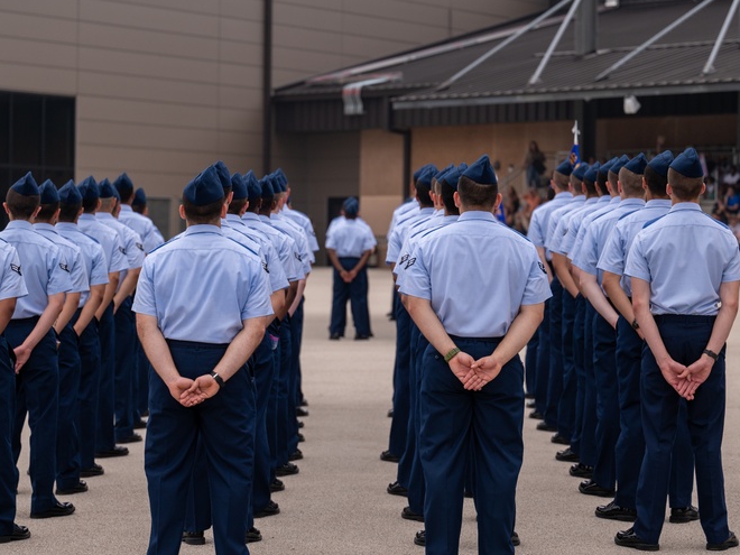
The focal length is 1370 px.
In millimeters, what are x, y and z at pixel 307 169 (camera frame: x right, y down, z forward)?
(-2203, -3807, 48392)

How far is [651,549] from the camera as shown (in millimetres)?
7487

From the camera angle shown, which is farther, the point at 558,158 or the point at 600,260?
the point at 558,158

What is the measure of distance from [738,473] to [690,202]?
2955 millimetres

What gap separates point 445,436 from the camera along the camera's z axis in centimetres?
679

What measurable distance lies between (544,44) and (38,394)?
121ft

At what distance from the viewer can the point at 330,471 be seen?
32.9 ft

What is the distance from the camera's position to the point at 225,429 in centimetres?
675

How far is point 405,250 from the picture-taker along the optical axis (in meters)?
7.16

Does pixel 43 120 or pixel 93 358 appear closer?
pixel 93 358

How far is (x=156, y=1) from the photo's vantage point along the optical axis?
43.4 m

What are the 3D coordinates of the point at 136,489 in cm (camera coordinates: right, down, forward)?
(-159, 144, 924)

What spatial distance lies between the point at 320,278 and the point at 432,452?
32.6 meters

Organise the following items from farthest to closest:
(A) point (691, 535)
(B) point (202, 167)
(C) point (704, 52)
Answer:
1. (B) point (202, 167)
2. (C) point (704, 52)
3. (A) point (691, 535)

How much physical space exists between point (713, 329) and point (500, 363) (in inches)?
59.8

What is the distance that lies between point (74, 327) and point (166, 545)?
112 inches

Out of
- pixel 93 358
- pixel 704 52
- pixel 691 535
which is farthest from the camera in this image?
pixel 704 52

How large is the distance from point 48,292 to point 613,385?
3689 millimetres

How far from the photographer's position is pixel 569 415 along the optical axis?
1110 cm

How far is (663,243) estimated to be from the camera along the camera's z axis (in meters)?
7.58

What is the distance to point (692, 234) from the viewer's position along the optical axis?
299 inches

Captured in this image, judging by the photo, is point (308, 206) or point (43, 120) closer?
point (43, 120)

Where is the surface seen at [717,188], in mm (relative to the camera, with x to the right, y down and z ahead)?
(9302, -2373, 37030)
